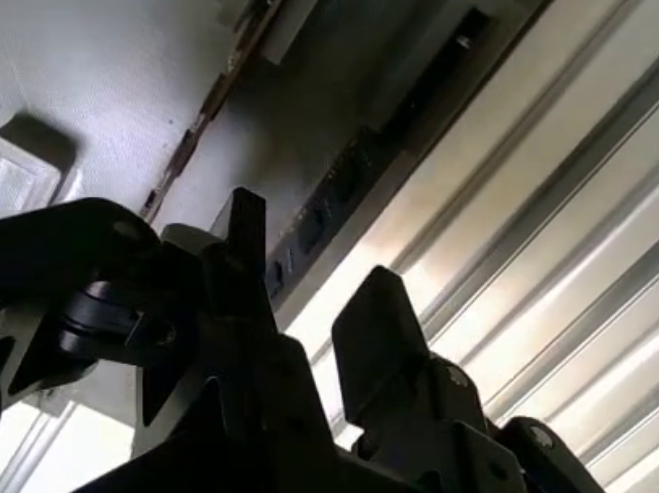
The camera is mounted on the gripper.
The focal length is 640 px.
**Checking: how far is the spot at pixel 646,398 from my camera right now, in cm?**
20.9

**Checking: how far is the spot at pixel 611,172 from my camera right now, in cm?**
17.3

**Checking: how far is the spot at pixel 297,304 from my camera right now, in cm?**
18.2

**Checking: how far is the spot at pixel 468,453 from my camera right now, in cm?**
9.1

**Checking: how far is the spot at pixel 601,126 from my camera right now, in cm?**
16.7

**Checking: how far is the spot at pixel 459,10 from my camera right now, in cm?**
13.1

